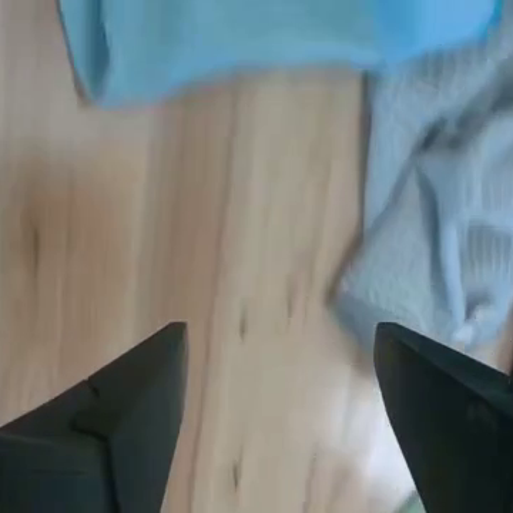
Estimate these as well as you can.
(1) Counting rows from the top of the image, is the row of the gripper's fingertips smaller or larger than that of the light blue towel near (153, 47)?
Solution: larger
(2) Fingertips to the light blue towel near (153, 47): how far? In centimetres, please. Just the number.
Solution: 9.0
